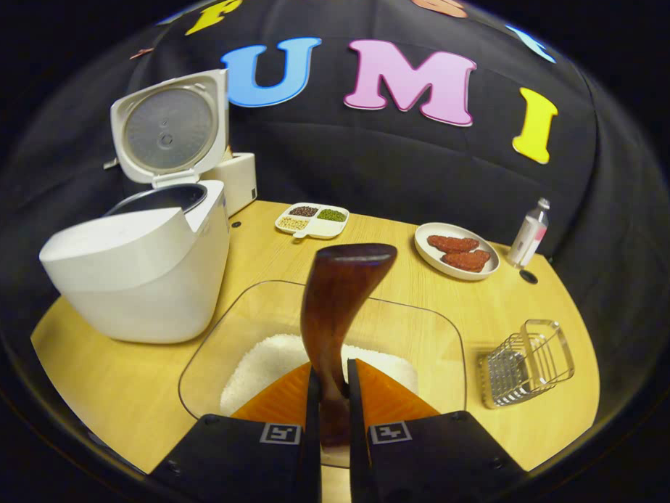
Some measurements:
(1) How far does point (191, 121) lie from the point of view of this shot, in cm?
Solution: That's 28.0 cm.
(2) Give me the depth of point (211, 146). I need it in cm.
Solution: 32.8 cm, roughly.
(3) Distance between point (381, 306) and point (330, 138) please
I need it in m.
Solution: About 0.533 m apart.
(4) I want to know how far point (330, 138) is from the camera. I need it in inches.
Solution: Roughly 23.5 in from the viewpoint.
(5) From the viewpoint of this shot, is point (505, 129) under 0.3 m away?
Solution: No
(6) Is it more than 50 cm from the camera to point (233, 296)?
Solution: No
